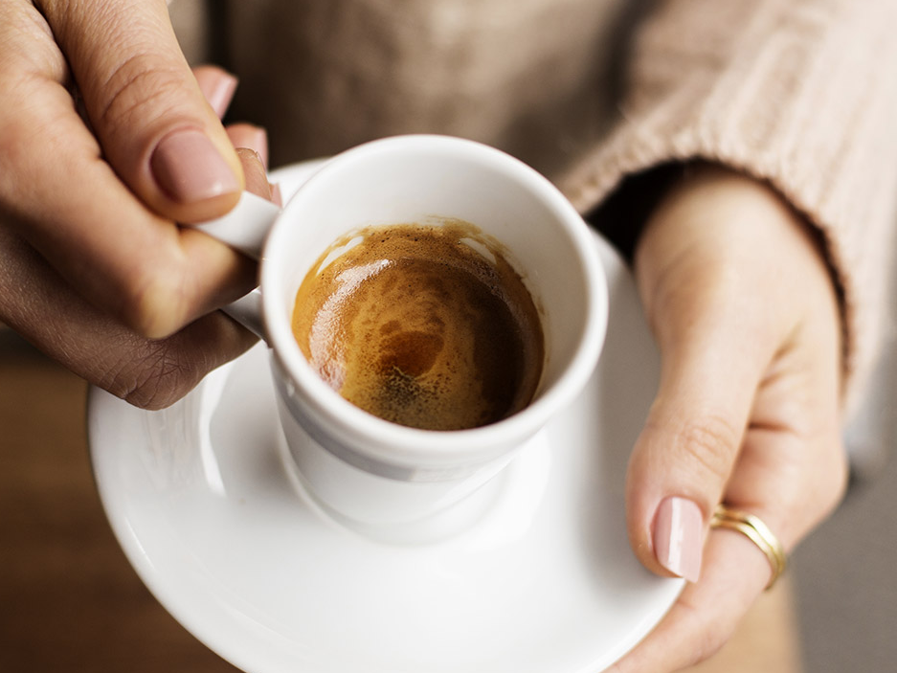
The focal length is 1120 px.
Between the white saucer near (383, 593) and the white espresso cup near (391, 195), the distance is 7.8 centimetres.
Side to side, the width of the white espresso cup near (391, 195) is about 7.3 centimetres.
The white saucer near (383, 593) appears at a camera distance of 22.2 centimetres.
